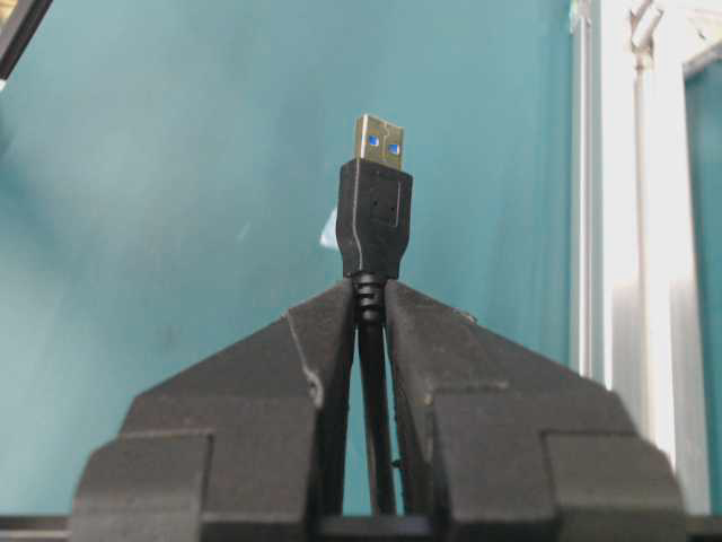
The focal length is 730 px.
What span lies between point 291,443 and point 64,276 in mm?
177

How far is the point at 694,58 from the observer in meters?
0.264

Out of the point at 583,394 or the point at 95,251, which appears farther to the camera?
the point at 95,251

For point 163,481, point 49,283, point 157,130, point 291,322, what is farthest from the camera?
point 157,130

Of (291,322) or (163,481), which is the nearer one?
(163,481)

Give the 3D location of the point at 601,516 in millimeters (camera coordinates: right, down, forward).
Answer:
(22, 21, 66)

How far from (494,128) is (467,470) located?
0.700 ft

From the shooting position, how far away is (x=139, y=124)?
252 mm

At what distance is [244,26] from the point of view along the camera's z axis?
274 millimetres

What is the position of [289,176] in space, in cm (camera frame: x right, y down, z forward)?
(-2.3, -3.6, 25.0)

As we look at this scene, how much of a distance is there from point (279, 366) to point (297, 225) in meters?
0.152

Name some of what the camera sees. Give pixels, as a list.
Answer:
- wire (375,220)

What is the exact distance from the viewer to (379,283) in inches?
6.28

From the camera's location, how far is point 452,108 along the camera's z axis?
26.8 centimetres

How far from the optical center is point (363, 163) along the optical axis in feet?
0.537

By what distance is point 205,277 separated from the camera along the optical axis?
23.2cm

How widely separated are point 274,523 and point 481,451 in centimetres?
2.2

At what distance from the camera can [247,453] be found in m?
0.072
